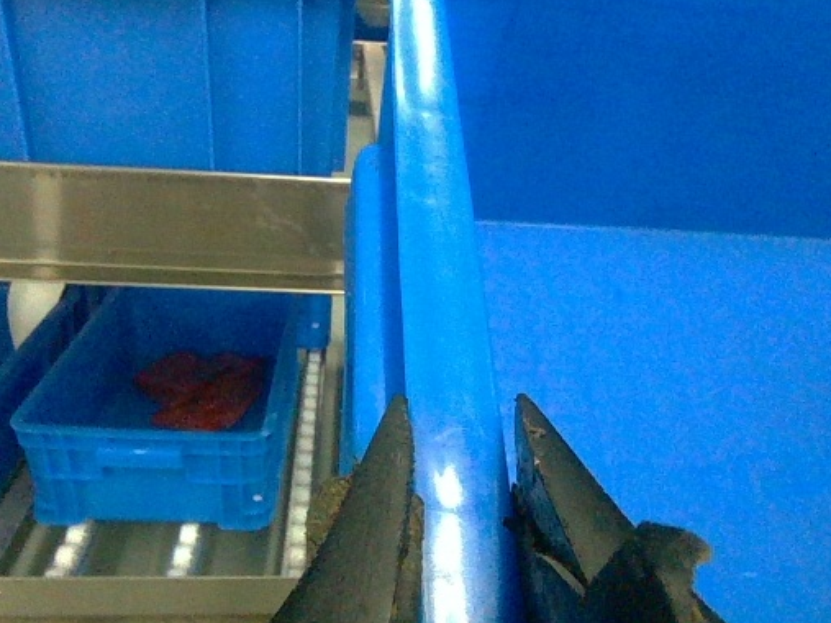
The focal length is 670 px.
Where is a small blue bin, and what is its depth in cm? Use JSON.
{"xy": [102, 463], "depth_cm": 82.3}
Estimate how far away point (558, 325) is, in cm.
31.1
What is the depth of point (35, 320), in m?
0.967
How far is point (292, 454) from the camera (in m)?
0.965
